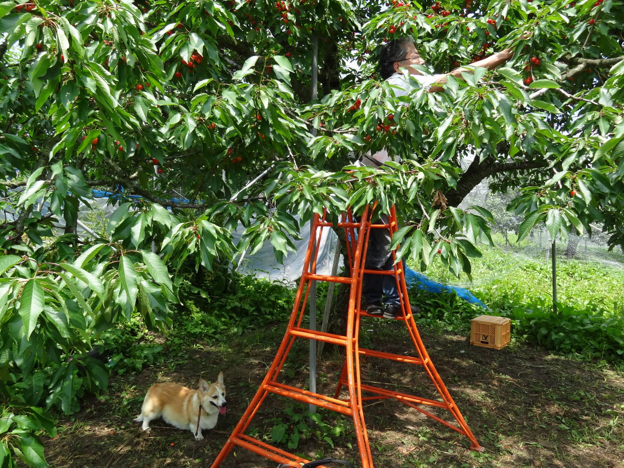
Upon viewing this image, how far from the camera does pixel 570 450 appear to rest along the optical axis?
270cm

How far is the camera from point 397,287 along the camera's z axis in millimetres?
2580

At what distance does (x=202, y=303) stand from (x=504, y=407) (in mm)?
3577

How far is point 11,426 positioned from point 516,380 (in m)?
3.73

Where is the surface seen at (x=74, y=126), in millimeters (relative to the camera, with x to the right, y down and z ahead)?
(-954, -432, 1668)

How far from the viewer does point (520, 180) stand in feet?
17.0

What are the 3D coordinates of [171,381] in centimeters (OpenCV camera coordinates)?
(-122, 127, 360)

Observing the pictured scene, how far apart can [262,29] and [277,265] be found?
4975 mm

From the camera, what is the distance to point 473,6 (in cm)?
370

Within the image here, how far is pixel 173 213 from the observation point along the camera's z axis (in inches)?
91.3

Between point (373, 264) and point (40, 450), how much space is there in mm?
2002

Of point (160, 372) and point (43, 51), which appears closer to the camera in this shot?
point (43, 51)

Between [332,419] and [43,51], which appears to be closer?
[43,51]

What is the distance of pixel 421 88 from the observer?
5.95 feet

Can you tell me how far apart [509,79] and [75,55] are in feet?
4.76

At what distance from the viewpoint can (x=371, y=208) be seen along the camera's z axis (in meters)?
2.44

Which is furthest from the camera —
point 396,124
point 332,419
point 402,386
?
point 402,386

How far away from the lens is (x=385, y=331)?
4.89m

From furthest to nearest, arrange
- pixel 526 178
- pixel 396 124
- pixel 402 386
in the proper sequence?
1. pixel 526 178
2. pixel 402 386
3. pixel 396 124

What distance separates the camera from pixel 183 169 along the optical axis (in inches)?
96.1

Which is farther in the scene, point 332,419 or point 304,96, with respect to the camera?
point 304,96

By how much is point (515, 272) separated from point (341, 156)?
6.97 m

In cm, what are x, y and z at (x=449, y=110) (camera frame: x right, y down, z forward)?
(58, -52, 176)
